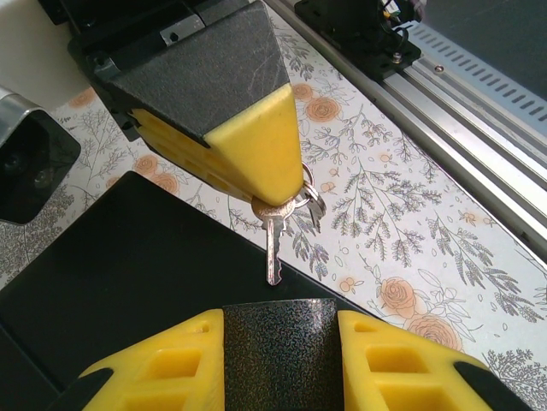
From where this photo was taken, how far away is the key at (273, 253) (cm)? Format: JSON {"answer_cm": 10.3}
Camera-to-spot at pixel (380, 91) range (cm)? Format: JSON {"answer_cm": 38.7}
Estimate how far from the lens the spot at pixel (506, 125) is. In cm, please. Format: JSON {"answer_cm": 34.0}
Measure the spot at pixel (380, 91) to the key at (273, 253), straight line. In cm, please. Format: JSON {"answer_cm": 34.3}
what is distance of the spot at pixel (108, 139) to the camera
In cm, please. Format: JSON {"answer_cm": 40.8}
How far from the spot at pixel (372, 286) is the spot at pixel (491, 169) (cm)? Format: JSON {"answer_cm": 16.9}
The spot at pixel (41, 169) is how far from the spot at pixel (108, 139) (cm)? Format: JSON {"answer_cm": 30.7}
